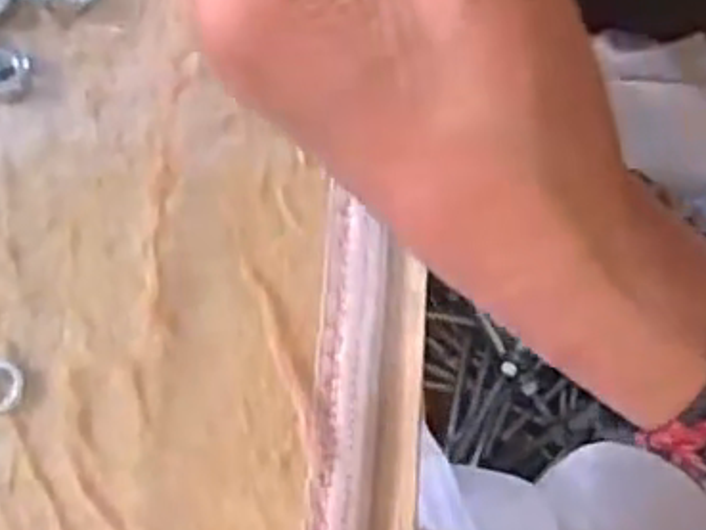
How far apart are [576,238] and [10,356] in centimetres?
16.0

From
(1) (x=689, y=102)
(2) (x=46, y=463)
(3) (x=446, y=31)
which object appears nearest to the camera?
(3) (x=446, y=31)

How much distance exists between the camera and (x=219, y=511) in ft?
0.901

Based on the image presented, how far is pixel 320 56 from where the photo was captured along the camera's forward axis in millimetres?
200

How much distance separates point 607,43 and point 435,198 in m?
0.275

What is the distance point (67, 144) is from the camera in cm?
30.9

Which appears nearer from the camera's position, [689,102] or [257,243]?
[257,243]

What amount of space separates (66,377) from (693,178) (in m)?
0.267

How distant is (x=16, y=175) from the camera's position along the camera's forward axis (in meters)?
0.307

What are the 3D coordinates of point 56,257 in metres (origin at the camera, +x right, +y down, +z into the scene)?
(-0.078, -0.002, 0.300)

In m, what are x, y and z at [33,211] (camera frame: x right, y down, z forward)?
(-0.085, -0.014, 0.304)

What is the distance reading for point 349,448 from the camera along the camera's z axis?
0.915ft

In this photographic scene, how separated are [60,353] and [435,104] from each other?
14.0 centimetres

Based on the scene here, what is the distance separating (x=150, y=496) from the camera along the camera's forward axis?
0.907 ft

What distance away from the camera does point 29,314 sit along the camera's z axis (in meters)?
0.296

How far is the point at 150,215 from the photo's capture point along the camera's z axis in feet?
0.986

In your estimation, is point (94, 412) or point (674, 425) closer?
point (674, 425)

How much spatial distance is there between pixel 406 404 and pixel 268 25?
118mm

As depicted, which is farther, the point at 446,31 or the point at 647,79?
the point at 647,79

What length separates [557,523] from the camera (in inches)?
15.49

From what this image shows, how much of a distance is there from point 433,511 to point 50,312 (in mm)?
160

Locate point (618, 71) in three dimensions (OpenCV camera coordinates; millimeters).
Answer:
(108, -79, 448)

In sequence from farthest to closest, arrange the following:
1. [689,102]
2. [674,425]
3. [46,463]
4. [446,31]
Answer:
[689,102] > [46,463] > [674,425] > [446,31]
